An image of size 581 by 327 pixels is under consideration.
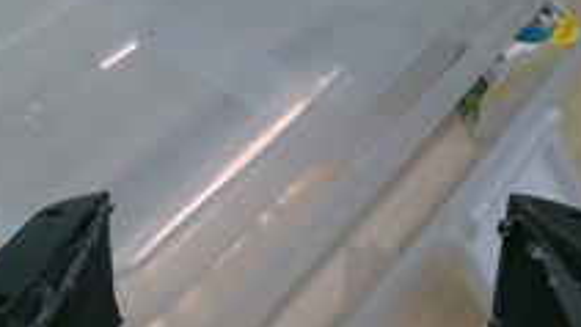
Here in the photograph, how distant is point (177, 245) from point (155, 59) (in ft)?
0.502

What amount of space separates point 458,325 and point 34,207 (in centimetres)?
23.4

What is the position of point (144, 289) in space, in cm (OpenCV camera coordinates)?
(-7.4, 6.4, 29.4)

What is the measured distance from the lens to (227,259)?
30.4cm

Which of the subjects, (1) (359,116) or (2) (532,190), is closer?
(2) (532,190)

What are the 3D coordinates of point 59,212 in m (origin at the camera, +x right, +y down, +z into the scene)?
(-0.037, 0.008, 0.093)

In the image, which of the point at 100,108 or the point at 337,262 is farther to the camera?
the point at 100,108

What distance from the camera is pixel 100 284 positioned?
9.2 cm

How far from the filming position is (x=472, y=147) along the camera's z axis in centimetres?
35.0

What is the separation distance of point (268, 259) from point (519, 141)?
0.139m

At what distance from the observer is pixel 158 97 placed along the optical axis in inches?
15.05

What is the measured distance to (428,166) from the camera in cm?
34.2

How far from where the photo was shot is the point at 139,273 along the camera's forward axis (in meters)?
0.300

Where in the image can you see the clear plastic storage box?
(251, 149)

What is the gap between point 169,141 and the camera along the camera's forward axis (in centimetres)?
35.8

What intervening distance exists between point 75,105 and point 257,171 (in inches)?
5.15

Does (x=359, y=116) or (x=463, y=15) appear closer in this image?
(x=359, y=116)

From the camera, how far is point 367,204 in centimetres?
32.5
